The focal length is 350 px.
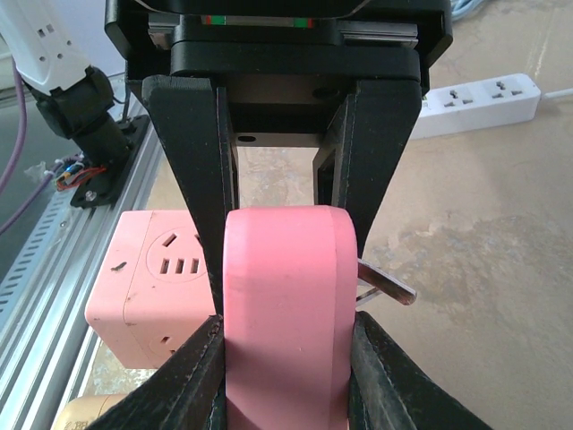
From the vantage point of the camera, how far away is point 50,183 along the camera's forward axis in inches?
21.11

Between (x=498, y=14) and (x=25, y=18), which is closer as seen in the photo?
(x=25, y=18)

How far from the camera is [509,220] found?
311 millimetres

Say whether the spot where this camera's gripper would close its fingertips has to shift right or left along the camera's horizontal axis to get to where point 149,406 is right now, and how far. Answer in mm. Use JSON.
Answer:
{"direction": "left", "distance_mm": 22}

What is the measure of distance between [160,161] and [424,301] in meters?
0.400

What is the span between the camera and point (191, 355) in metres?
0.070

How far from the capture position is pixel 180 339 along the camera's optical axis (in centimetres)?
14.6

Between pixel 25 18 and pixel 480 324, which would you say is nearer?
pixel 480 324

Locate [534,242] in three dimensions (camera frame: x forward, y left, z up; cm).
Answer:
(29.2, -20.9, -2.5)

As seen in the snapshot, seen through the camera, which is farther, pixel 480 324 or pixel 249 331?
pixel 480 324

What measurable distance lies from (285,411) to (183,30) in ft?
0.331

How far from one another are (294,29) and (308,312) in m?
0.073

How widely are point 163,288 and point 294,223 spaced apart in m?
0.084

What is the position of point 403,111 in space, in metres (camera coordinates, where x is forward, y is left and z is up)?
(0.098, -0.033, 0.028)

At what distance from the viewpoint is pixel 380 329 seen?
83mm

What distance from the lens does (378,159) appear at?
3.96 inches

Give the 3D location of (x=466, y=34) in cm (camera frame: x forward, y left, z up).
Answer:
(52.8, -27.4, 27.2)

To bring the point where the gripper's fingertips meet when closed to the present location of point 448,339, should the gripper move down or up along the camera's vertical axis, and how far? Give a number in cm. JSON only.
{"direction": "down", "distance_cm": 6.2}

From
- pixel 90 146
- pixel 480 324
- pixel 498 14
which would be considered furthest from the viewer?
pixel 498 14

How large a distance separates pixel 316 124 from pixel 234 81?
0.040m

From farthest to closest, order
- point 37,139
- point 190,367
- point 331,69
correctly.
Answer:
point 37,139 > point 331,69 > point 190,367

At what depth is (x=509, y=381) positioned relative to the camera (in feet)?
0.768

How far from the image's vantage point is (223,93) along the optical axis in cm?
9.5

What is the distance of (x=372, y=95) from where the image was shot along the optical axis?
0.317 ft

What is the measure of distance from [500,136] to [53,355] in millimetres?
513

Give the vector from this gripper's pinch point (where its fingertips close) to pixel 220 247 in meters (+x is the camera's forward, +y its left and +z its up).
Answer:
(0.007, 0.020, 0.023)

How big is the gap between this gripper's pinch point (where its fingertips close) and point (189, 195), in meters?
0.048
